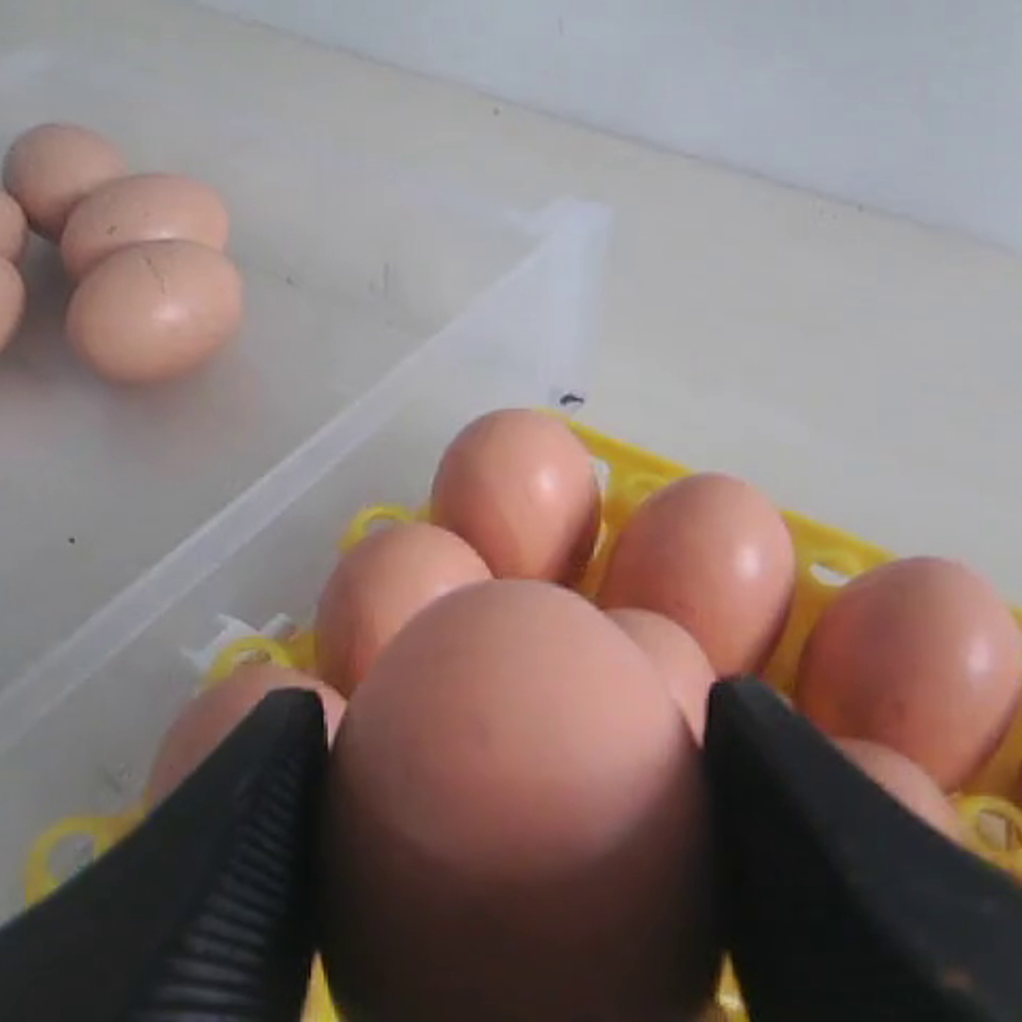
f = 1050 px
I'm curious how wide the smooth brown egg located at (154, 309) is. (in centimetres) 5.1 centimetres.
